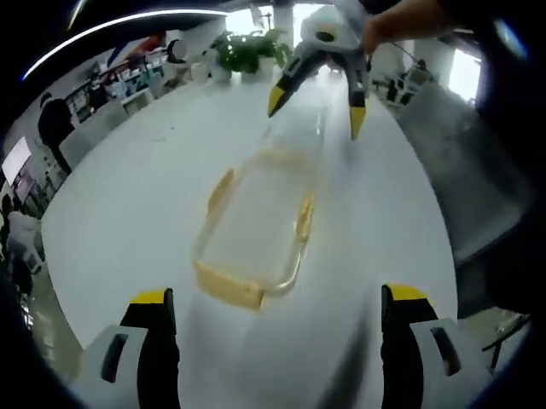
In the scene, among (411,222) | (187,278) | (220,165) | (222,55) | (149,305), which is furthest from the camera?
(222,55)

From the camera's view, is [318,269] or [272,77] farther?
[272,77]

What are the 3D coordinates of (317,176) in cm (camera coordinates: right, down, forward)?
(5.5, -3.9, 24.6)

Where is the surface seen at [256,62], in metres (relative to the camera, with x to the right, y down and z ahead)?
(-0.099, -0.647, 0.631)

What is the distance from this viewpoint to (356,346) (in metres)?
0.111

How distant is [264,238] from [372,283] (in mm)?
122

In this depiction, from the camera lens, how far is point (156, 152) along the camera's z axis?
325mm

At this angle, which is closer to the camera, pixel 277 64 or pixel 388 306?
pixel 388 306

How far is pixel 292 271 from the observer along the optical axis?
0.164 m

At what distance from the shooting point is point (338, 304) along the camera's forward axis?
0.139m

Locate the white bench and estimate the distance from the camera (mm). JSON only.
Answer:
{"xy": [128, 196], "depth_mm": 242}

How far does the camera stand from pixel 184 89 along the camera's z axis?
32.22 inches

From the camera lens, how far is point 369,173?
249 millimetres

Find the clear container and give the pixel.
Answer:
[256,226]

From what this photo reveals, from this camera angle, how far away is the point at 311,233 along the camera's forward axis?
190 mm

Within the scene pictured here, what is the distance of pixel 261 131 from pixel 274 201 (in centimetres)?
18.8

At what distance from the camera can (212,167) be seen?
0.270 metres

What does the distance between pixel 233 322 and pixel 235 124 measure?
0.372 m

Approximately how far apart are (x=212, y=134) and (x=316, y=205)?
278 mm
